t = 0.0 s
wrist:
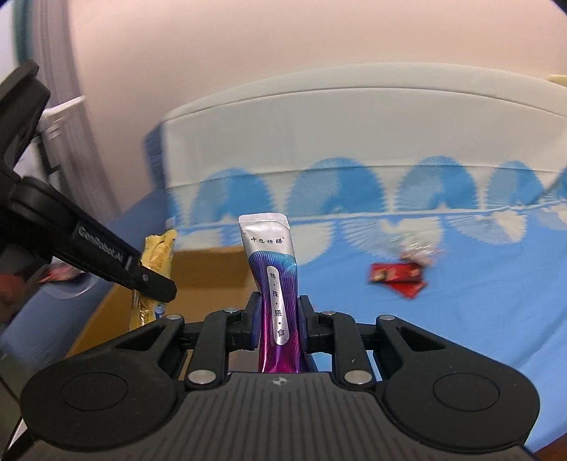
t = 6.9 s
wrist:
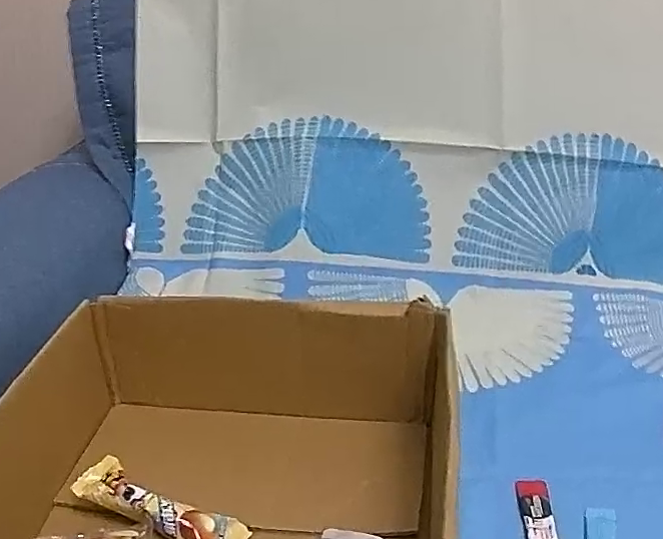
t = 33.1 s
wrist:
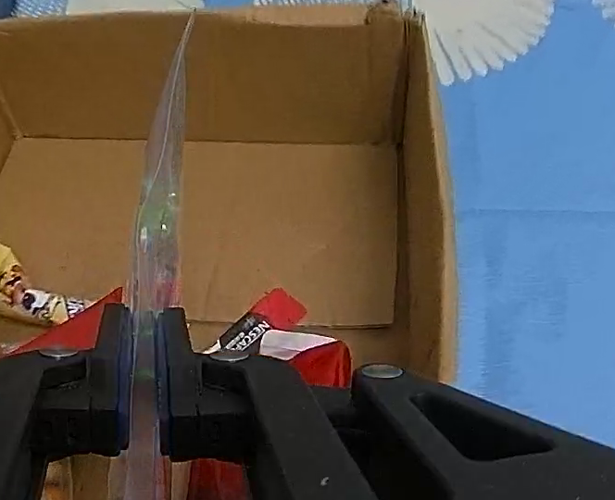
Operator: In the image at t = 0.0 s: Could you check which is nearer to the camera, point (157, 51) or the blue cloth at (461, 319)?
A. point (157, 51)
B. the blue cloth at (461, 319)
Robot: B. the blue cloth at (461, 319)
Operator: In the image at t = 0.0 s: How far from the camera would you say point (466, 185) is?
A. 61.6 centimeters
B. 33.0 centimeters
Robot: A. 61.6 centimeters
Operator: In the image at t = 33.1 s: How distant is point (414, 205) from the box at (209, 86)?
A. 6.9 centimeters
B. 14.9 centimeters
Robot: B. 14.9 centimeters
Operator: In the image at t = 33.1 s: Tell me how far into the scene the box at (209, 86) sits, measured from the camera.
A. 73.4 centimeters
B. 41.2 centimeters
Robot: B. 41.2 centimeters
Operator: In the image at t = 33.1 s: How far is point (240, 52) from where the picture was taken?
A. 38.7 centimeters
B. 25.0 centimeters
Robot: A. 38.7 centimeters
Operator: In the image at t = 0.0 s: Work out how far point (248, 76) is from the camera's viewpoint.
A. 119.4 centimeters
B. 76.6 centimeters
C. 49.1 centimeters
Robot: B. 76.6 centimeters
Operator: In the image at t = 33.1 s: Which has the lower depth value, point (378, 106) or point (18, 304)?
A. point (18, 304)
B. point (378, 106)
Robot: A. point (18, 304)
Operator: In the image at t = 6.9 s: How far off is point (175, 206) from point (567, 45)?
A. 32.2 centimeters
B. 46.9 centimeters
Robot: B. 46.9 centimeters
